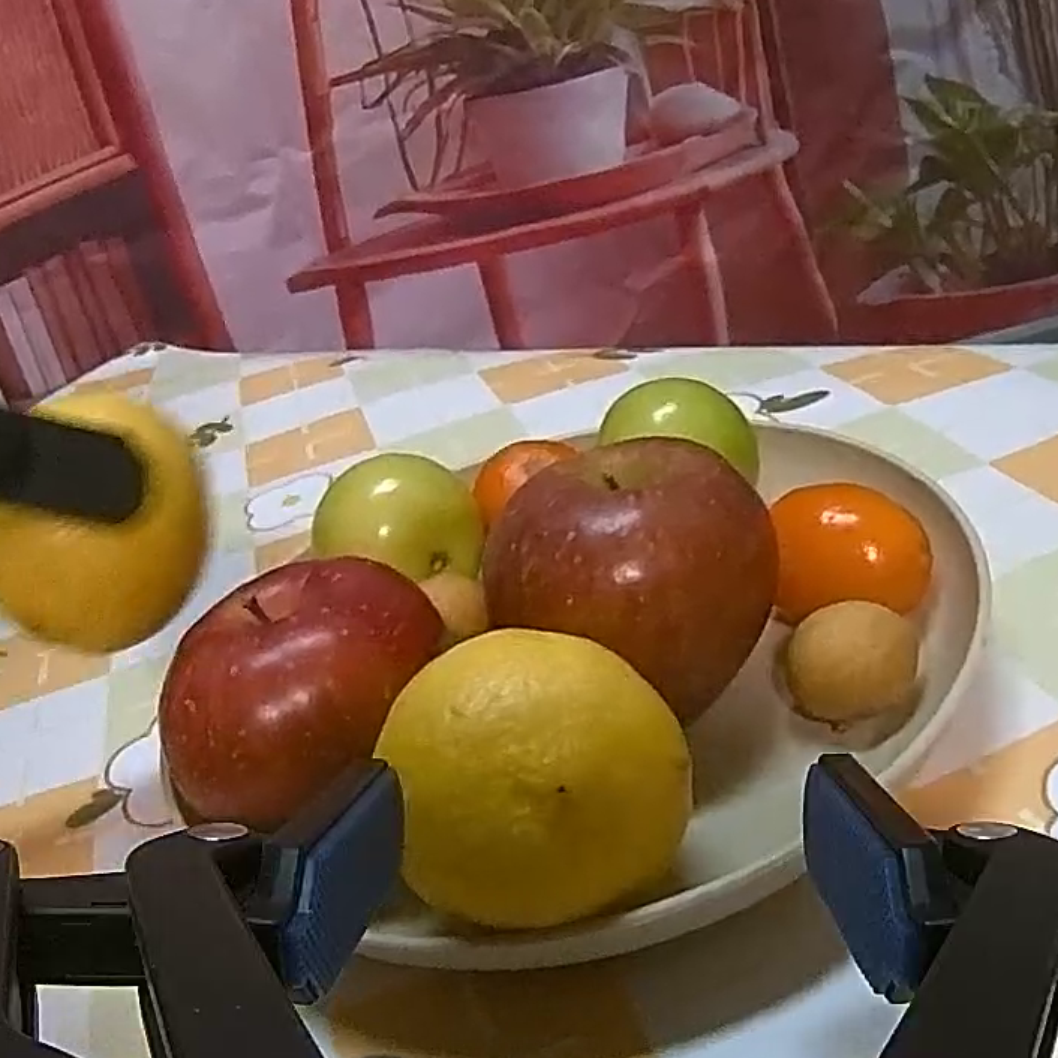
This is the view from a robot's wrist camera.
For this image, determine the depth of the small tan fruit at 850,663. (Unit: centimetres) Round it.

The small tan fruit at 850,663 sits 23 centimetres from the camera.

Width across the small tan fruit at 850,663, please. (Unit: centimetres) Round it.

The estimated width of the small tan fruit at 850,663 is 3 centimetres.

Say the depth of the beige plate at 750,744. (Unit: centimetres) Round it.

The beige plate at 750,744 is at a depth of 24 centimetres.

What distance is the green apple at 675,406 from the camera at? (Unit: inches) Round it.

The depth of the green apple at 675,406 is 12 inches.

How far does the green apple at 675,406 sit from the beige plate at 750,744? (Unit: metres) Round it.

The straight-line distance between the beige plate at 750,744 and the green apple at 675,406 is 0.10 metres.

